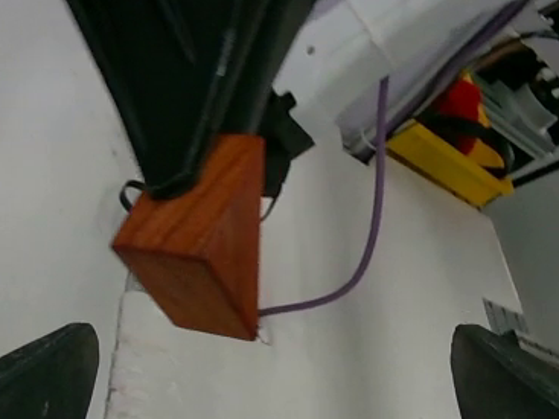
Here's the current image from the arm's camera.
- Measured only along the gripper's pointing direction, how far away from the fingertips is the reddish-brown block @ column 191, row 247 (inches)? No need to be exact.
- 1 in.
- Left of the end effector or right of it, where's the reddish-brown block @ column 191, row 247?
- Left.
